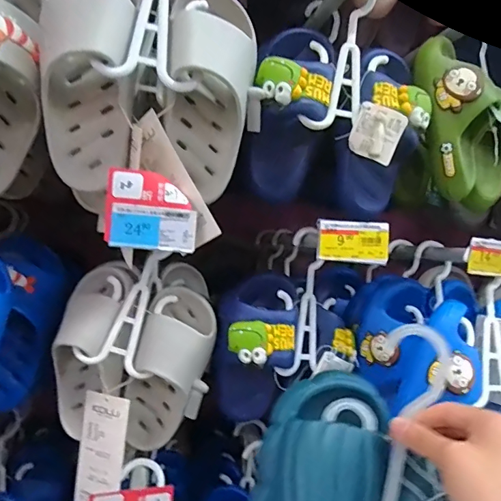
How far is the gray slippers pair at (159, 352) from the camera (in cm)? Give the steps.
Edge pixels: (135, 268), (135, 449)
Actual size ≈ 22.2 cm
Apparent size = 449 - 268 = 181 px
Focal length ≈ 440 px
Depth = focal length · actual size / apparent size = 440 · 22.2 / 181 = 54.0 cm
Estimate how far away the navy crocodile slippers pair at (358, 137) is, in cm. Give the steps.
Edge pixels: (248, 143), (418, 142)
Actual size ≈ 18.7 cm
Apparent size = √((418 - 248)² + (143 - 142)²) = 170 px
Depth = focal length · actual size / apparent size = 440 · 18.7 / 170 = 48.4 cm
